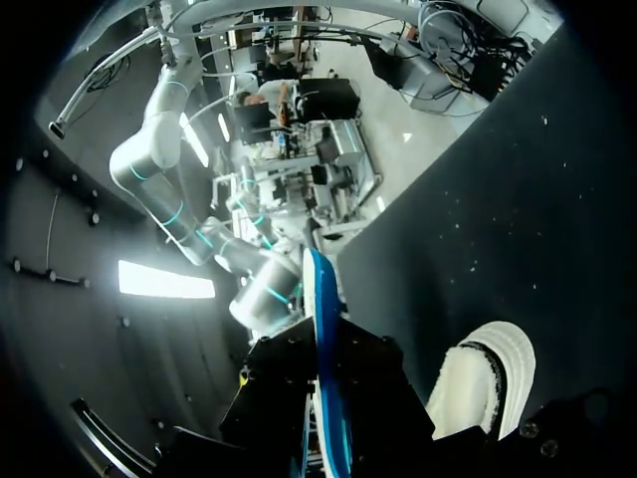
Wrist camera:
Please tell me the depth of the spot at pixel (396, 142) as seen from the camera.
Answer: I'd say 1.36m.
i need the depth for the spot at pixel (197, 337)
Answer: The depth is 3.32m.
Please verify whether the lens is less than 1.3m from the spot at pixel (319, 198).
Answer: no
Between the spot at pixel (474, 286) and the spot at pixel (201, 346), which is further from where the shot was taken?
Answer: The spot at pixel (201, 346), it's more distant.
